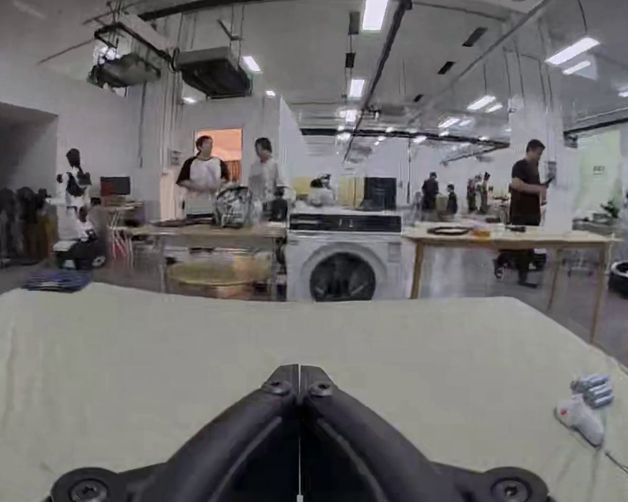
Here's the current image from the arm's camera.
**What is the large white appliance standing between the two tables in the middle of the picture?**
It is a front-loading washing machine.

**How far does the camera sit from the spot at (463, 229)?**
1.67 m

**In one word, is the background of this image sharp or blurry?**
Blurry

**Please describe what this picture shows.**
The picture shows a closed black gripper over a pale cloth-covered surface, with several people, tables and equipment in a large, brightly lit indoor workspace behind it.

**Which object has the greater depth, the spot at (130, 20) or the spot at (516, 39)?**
the spot at (516, 39)

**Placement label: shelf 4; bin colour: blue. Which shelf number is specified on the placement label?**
The placement label specifies shelf 4.

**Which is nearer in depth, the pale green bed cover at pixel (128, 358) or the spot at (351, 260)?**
the pale green bed cover at pixel (128, 358)

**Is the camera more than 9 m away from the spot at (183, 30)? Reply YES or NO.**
NO

